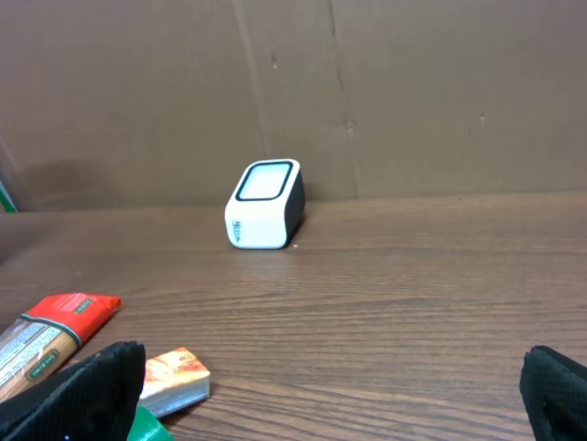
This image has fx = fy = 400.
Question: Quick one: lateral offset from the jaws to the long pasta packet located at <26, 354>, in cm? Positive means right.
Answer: -28.8

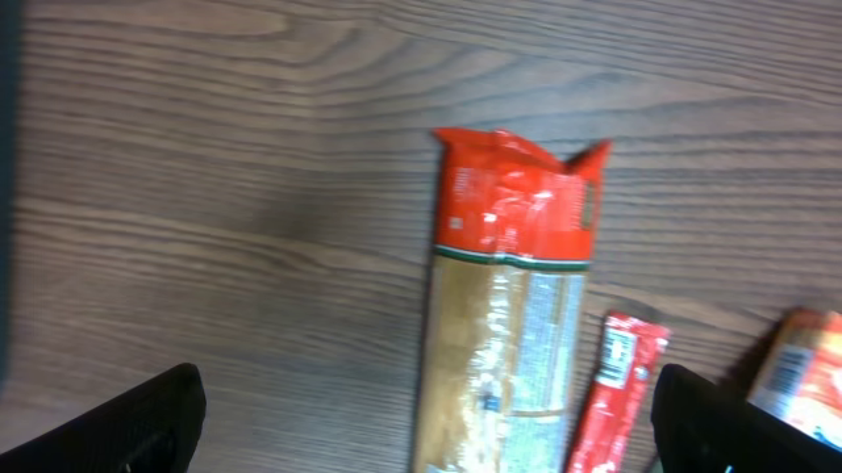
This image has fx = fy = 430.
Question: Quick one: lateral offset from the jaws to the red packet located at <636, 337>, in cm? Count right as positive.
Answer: 12.6

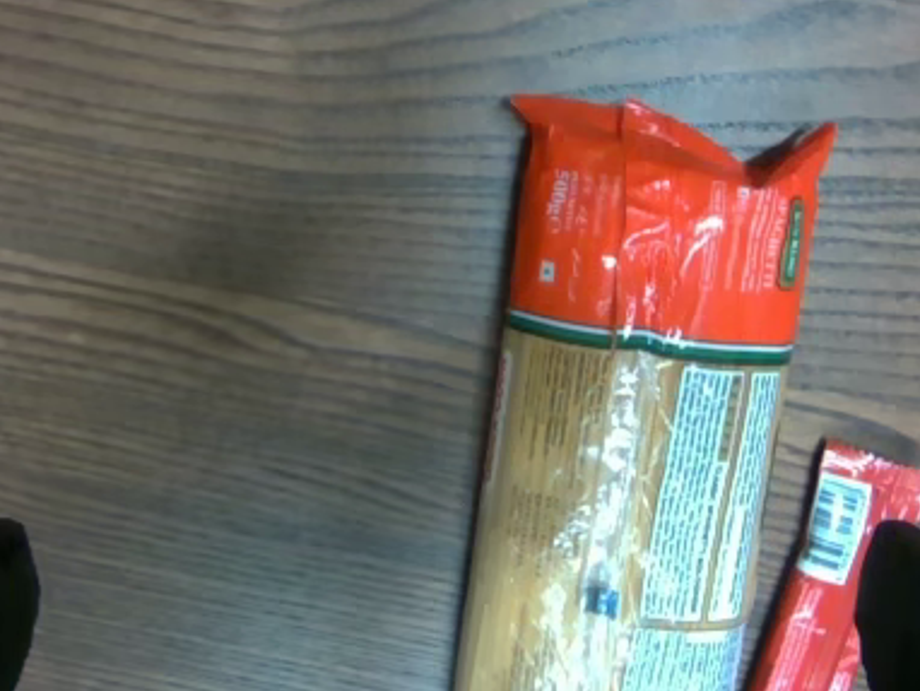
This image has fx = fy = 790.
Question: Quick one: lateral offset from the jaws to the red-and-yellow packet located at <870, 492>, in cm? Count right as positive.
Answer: 13.9

